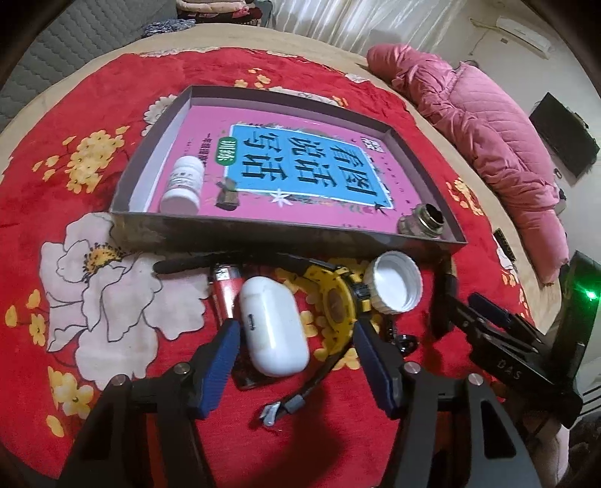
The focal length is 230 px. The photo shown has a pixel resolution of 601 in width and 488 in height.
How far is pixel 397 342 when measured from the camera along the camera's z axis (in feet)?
0.48

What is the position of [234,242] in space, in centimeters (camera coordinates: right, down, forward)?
(-3.9, -1.2, 13.9)

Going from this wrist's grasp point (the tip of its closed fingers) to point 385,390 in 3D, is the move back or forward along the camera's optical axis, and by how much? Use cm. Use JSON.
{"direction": "back", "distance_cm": 6.3}

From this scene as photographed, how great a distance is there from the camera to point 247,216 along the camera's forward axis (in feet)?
0.54

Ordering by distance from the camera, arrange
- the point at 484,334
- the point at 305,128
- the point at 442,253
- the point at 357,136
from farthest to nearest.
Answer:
the point at 357,136
the point at 305,128
the point at 442,253
the point at 484,334

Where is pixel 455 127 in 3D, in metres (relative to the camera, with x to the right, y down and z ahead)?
(0.533, -0.458, 0.540)

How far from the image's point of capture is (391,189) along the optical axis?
24.2cm

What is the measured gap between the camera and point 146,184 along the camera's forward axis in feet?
0.47

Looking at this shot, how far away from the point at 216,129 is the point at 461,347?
0.34 m

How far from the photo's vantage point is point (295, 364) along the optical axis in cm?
11.4

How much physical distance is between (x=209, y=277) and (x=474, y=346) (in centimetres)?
18.7

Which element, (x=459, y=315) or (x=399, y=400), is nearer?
(x=399, y=400)

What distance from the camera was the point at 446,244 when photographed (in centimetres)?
18.1

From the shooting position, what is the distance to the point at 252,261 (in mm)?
151

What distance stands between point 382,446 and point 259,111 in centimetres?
36.5

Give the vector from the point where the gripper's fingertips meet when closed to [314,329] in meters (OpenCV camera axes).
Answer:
(0.011, 0.010, 0.021)

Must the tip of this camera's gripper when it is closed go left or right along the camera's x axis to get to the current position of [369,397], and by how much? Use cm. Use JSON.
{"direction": "right", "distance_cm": 4.7}

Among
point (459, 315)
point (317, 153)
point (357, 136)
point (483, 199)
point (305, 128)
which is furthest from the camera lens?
point (483, 199)

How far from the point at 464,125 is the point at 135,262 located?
895 mm

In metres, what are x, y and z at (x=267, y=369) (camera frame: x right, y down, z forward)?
(-0.015, 0.054, 0.106)

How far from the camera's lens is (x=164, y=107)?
0.20 metres

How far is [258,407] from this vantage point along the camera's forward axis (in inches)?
4.32

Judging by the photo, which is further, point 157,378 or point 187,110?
point 187,110

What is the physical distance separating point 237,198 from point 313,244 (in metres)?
0.07

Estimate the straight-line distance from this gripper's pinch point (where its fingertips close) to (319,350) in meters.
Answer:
0.03

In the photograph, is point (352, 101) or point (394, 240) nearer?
point (394, 240)

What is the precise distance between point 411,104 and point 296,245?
89.6 cm
